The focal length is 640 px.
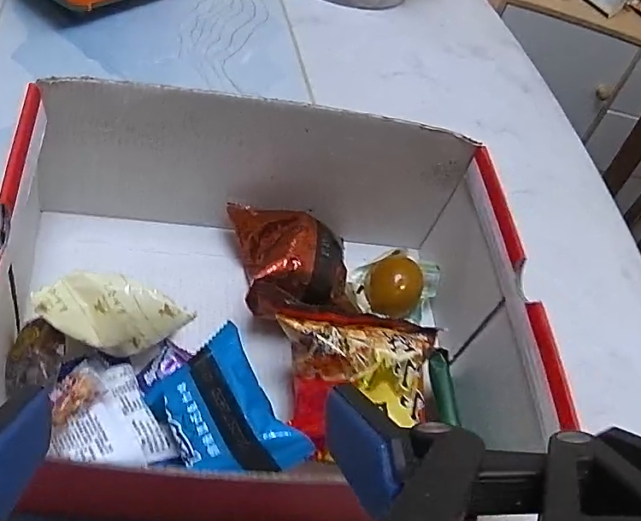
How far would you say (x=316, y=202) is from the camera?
422 mm

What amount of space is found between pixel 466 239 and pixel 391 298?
6.2cm

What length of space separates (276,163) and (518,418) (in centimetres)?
20.8

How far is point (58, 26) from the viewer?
20.49 inches

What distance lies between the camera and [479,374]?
37.3 centimetres

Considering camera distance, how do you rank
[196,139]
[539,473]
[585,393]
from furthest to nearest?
[585,393] → [196,139] → [539,473]

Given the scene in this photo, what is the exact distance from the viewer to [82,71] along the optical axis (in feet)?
1.614

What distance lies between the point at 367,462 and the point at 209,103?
279 mm

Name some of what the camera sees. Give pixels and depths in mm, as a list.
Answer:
- round brown snack (394, 279): 410 mm
- pale yellow packet (109, 311): 305 mm
- blue packet (220, 408): 307 mm
- white packet (109, 417): 307 mm
- copper packet (285, 256): 359 mm
- red-and-yellow packet (357, 358): 326 mm

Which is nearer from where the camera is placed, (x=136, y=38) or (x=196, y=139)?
(x=196, y=139)

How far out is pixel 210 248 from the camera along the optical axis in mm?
417

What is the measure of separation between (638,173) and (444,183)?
2.593 ft

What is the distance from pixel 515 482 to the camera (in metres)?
0.090

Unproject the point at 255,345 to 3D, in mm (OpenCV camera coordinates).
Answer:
(-38, 51, 382)

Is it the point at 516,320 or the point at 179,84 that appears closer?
the point at 516,320

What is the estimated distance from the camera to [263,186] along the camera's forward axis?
406 millimetres

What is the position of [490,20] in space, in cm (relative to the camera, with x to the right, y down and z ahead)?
(23.4, -30.8, 78.3)

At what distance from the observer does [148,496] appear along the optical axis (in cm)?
24.6
